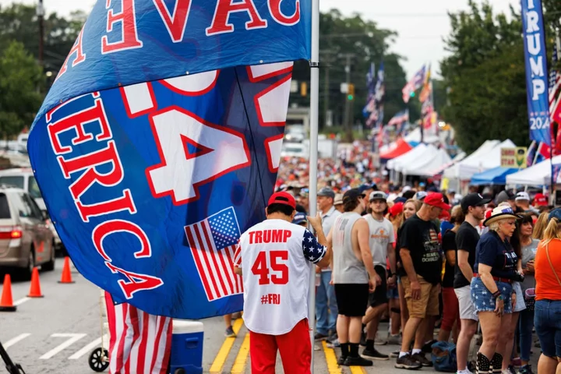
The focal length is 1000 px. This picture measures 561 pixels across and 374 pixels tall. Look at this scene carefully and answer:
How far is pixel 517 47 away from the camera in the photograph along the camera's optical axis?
32812 millimetres

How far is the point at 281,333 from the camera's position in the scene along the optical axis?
23.8 ft

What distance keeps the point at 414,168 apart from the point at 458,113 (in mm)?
4230

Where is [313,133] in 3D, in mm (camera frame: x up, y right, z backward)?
(417, 259, -7816)

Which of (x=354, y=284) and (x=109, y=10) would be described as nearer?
(x=109, y=10)

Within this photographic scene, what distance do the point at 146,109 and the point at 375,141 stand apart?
185 feet

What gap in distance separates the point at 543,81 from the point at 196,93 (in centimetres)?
955

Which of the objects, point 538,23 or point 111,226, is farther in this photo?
point 538,23

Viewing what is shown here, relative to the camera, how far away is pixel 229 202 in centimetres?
844

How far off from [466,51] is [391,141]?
33.6 meters

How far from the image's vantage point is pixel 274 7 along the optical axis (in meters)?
7.88

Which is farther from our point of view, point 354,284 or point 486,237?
point 354,284

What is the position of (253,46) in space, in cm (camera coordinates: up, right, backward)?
(109, -21, -777)

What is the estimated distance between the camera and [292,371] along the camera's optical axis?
24.1 ft

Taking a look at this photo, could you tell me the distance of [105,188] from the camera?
823 centimetres

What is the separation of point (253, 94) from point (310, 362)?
2.35m

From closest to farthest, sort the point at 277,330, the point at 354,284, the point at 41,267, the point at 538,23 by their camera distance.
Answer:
1. the point at 277,330
2. the point at 354,284
3. the point at 538,23
4. the point at 41,267

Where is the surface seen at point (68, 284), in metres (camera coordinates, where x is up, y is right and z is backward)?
(-1.88, -4.06, -19.19)

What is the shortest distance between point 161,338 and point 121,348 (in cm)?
37

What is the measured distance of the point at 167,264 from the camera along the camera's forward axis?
27.3 ft

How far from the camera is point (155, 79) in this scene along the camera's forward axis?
7.60 m

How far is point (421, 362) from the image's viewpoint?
10.7 metres

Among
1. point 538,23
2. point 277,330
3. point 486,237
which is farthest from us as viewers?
point 538,23
